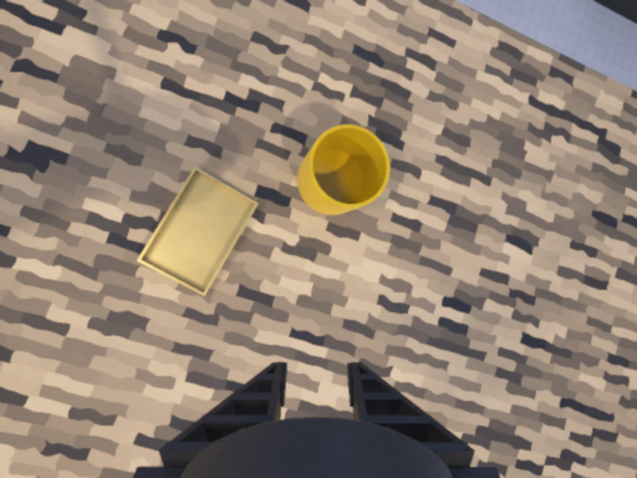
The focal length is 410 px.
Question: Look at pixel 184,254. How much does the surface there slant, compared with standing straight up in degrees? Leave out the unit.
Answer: 90

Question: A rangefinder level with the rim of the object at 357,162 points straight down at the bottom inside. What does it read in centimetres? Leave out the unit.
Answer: 6.0

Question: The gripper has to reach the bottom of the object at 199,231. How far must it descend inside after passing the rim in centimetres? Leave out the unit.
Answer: 1.1

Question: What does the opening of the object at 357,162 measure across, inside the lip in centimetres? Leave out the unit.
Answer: 6.2

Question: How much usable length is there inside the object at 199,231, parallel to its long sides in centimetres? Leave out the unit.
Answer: 8.9

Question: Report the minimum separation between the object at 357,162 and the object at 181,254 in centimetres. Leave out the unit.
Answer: 4.1

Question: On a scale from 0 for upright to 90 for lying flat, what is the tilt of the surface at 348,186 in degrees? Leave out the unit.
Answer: 90

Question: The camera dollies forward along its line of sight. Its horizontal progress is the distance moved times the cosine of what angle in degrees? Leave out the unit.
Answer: 78

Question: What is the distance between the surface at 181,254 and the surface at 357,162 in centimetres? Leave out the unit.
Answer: 18.3

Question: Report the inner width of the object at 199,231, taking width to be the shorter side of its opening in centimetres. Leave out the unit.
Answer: 5.8

